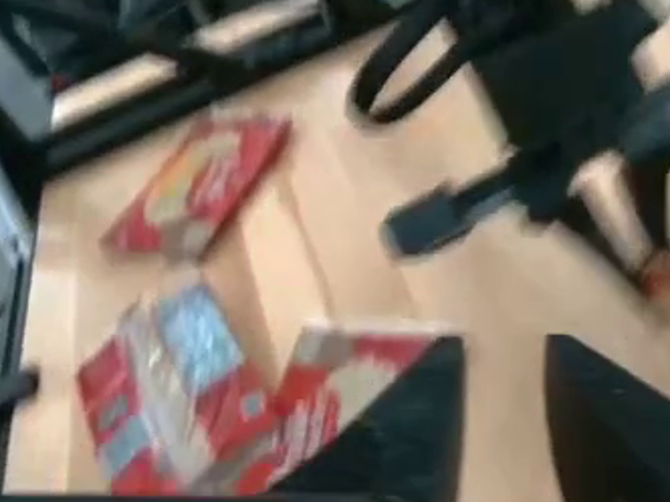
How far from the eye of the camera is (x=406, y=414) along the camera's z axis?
2.95 inches

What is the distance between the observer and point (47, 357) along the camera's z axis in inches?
19.87

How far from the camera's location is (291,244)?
19.15 inches

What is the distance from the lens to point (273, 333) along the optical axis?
434 mm

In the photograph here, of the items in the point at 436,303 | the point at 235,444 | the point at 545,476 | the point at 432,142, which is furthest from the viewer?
the point at 432,142

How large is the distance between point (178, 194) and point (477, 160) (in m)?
0.25

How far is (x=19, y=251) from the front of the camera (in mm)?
610

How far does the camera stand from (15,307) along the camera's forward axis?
1.853 feet

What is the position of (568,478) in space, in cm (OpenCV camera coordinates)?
(3.3, 3.2, 8.8)

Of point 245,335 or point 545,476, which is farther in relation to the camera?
point 245,335

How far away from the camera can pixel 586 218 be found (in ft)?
0.84

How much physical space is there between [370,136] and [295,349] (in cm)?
21.7

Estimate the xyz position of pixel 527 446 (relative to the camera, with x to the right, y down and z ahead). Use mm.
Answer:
(96, 97, 314)

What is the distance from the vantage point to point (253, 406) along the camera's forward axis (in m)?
0.37

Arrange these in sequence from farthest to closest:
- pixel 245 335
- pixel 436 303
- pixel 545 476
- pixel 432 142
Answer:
pixel 432 142, pixel 245 335, pixel 436 303, pixel 545 476

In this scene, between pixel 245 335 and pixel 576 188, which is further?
pixel 245 335

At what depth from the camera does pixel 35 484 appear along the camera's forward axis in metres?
0.43

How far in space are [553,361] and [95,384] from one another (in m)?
0.41

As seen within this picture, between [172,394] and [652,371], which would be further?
[172,394]

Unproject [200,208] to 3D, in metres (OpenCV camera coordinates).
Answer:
(-0.103, -0.034, 0.538)

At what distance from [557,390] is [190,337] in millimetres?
366

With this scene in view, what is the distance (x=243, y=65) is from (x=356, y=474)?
63.9 cm

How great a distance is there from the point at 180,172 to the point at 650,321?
0.41 m
